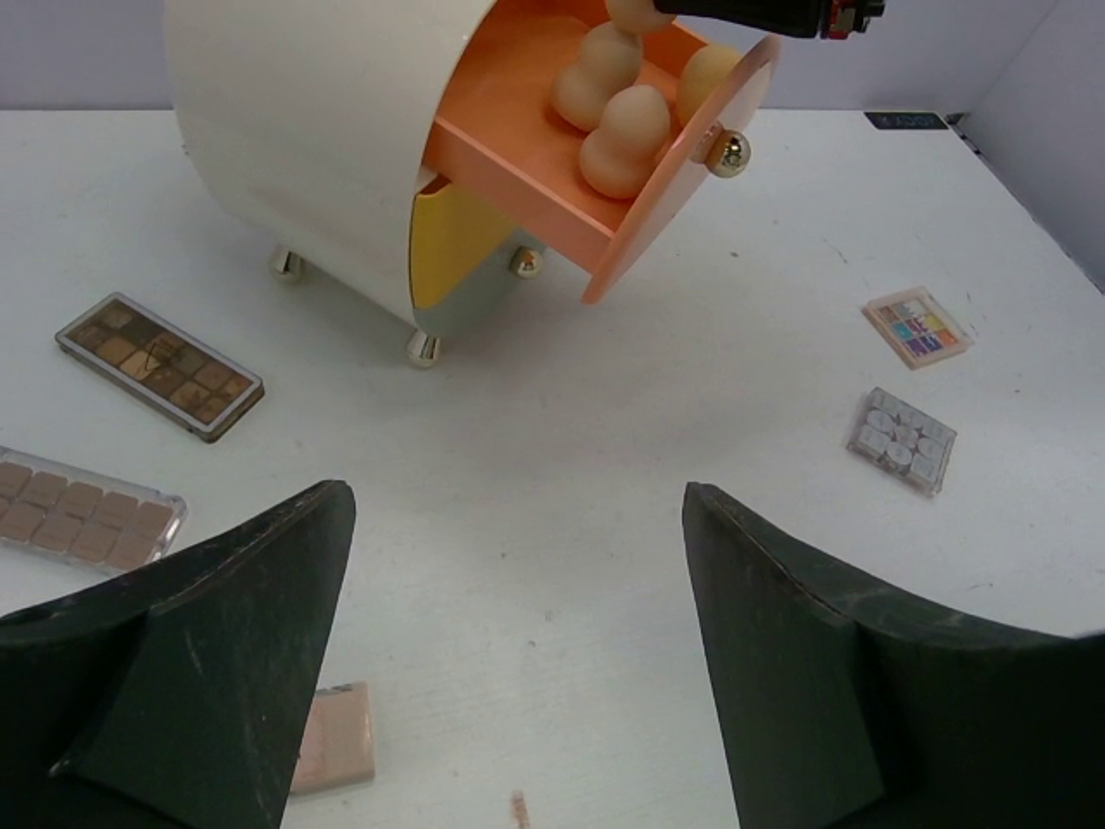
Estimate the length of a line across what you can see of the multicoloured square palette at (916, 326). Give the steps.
Physical span ≈ 7.2 cm
Edges: (891, 296), (943, 358)
Apparent span = √((943 − 891)² + (358 − 296)²) = 81 px
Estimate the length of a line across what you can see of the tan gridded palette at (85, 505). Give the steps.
Physical span ≈ 5.3 cm
Edges: (70, 562), (94, 474)
Apparent span = √((94 − 70)² + (562 − 474)²) = 91 px
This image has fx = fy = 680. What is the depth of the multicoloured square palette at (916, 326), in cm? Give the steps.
Distance from the camera = focal length × physical span ÷ apparent span = 680 × 7.2 ÷ 81 = 60.4 cm
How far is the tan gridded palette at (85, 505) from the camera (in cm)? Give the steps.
Distance from the camera = focal length × physical span ÷ apparent span = 680 × 5.3 ÷ 91 = 39.6 cm
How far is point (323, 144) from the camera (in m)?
0.332
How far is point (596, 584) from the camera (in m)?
0.417
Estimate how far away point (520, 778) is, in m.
0.353
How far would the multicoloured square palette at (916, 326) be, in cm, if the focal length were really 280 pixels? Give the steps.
Distance from the camera = focal length × physical span ÷ apparent span = 280 × 7.2 ÷ 81 = 24.9 cm
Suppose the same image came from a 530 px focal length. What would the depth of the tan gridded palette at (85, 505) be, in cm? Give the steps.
Distance from the camera = focal length × physical span ÷ apparent span = 530 × 5.3 ÷ 91 = 30.9 cm
